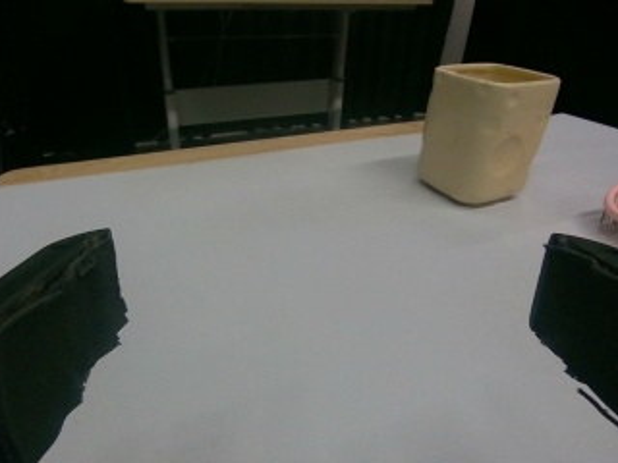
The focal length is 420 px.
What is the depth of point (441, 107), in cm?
37.3
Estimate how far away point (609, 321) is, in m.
0.07
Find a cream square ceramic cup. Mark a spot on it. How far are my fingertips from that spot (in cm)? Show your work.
Where the fingertips would meet: pixel (321, 260), depth ~ 11.4 cm
Cream square ceramic cup: pixel (491, 101), depth ~ 33.2 cm
Ahead = object depth - fingertip depth = 33.2 - 11.4 = 21.8 cm
Right of the fingertips ~ 15.4 cm
Down from the fingertips ~ -11.2 cm
Distance = sqrt(ahead**2 + right**2 + down**2) = sqrt(21.8**2 + 15.4**2 + (-11.2)**2) = 28.9 cm
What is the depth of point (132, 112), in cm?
168.3
